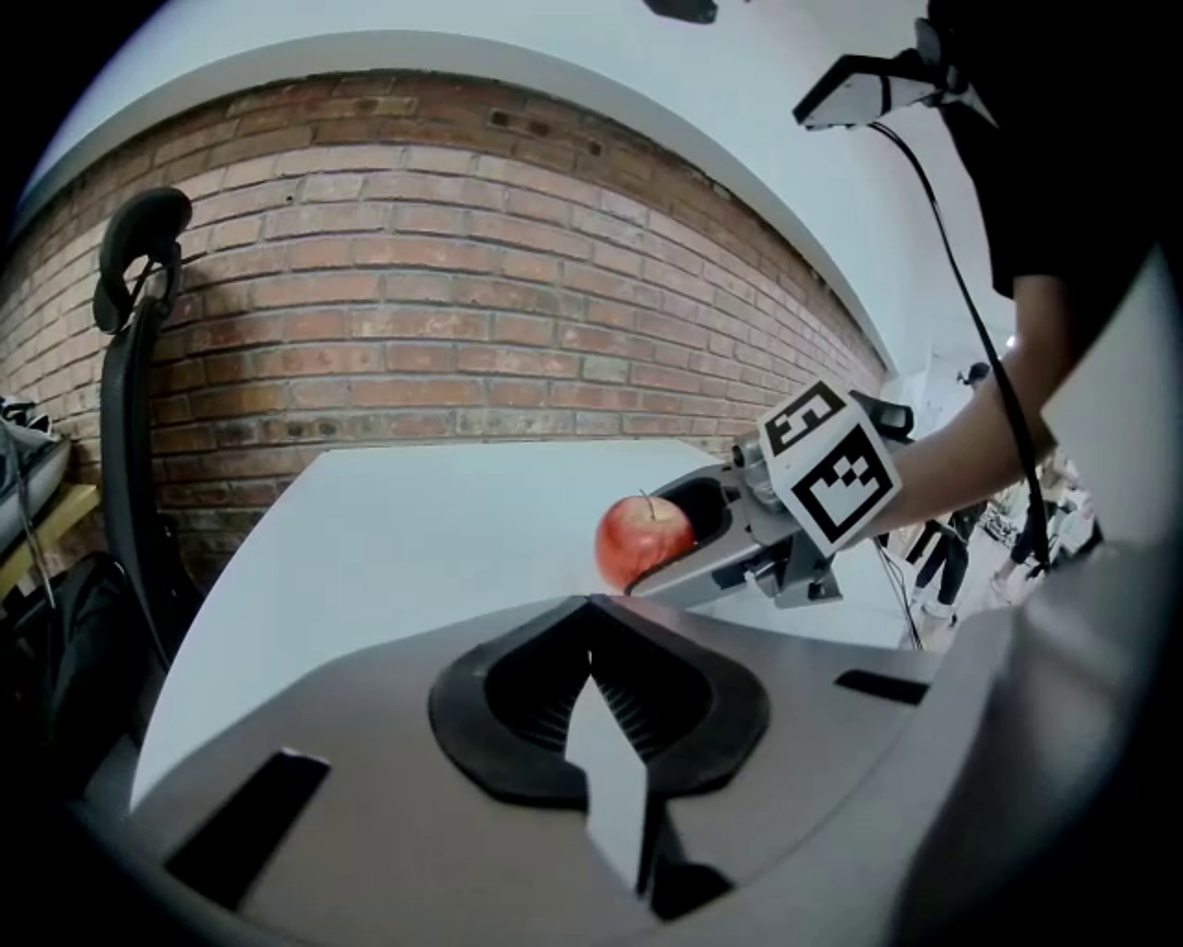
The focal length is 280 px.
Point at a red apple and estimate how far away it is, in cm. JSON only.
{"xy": [642, 533], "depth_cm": 19.9}
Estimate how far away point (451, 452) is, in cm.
46.8
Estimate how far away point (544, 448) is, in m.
0.553
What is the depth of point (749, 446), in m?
0.179
